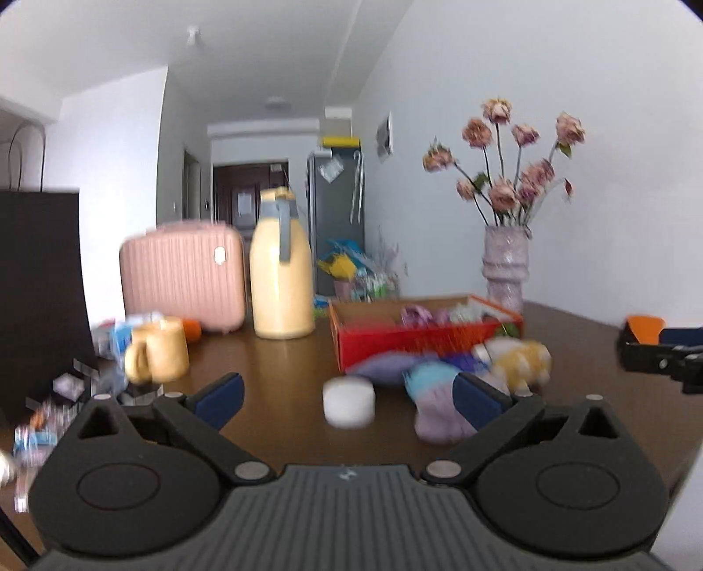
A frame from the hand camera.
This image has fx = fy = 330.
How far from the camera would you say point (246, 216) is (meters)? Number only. 4.70
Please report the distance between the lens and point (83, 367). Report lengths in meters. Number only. 0.42
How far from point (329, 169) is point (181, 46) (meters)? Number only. 1.95
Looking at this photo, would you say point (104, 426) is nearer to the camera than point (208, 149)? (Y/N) Y.
